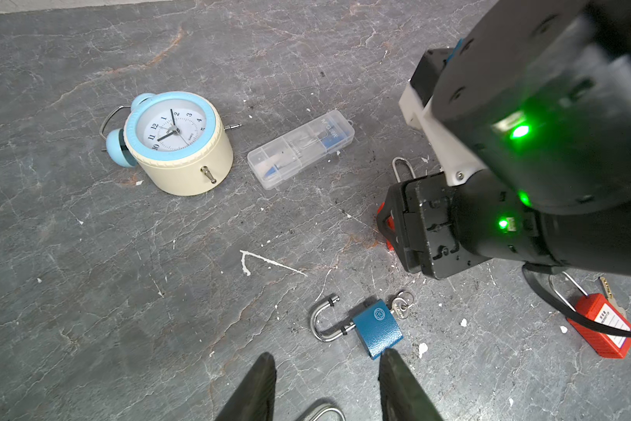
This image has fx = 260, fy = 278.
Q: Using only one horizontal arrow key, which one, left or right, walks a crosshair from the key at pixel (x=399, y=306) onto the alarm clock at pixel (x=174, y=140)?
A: Left.
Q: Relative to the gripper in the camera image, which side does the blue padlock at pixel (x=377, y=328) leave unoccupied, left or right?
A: Left.
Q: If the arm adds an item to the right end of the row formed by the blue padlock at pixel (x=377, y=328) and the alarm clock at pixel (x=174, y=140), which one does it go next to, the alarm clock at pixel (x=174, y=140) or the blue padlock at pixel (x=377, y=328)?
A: The blue padlock.
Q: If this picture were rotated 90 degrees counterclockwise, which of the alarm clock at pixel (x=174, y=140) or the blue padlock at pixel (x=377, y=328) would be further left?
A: The alarm clock.
